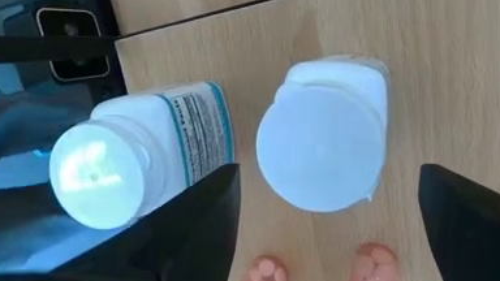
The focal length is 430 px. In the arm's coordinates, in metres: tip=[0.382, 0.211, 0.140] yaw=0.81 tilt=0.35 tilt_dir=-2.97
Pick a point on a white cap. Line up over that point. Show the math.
White cap: at (320, 142)
Where the gripper would land: (349, 162)
Gap right in the image ≈ -0.009 m
Gap up in the image ≈ 0.005 m
Image right, in the arm's axes = (cos(yaw), sin(yaw)) = (cos(0.81), sin(0.81)) = (0.689, 0.724)
Image up, in the arm's axes = (-sin(yaw), cos(yaw)) = (-0.724, 0.689)
Move = gap right * image right + gap up * image up = -0.009 * (0.689, 0.724) + 0.005 * (-0.724, 0.689) = (-0.010, -0.003) m
Goal = tip + move = (0.382, 0.211) + (-0.010, -0.003) = (0.372, 0.208) m
Length of the move = sqrt((-0.010)^2 + (-0.003)^2) = 0.010 m
Lined up before the move (within 0.02 m)? 0.010 < 0.02, so yes
